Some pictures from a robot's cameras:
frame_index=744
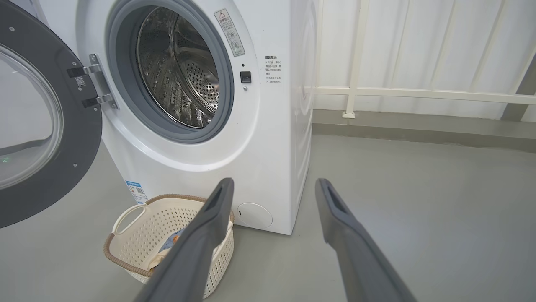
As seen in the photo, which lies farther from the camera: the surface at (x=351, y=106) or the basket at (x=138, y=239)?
the surface at (x=351, y=106)
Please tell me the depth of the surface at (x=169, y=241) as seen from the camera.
22.5 in
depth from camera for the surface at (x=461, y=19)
33.1 in
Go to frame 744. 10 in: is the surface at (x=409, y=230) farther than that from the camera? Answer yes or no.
yes
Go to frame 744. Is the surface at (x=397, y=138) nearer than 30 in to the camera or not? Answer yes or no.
no
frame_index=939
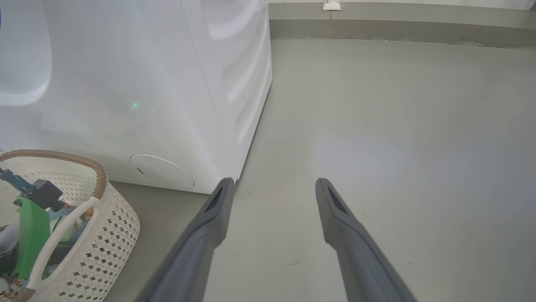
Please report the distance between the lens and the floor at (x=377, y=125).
18.6 in
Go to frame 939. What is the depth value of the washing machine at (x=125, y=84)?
7.8 in
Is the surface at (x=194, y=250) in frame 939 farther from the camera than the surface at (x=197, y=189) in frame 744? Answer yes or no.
no
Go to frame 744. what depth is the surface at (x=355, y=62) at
40.5 in
